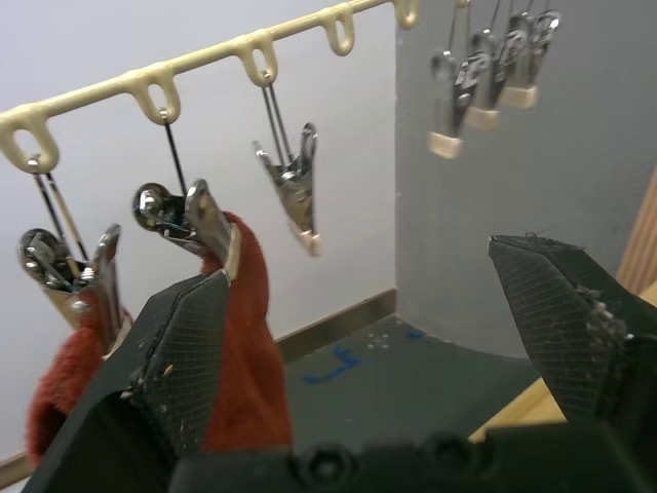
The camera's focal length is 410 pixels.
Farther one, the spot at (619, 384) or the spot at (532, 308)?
The spot at (532, 308)
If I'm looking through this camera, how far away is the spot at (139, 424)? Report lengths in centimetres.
6.4 cm
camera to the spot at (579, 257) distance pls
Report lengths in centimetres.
8.1 cm
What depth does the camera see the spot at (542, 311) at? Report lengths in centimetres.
8.3 cm
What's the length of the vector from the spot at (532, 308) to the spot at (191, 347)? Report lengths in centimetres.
7.1 cm
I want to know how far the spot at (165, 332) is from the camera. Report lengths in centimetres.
7.2 cm
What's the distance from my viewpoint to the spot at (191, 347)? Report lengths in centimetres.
8.0 cm
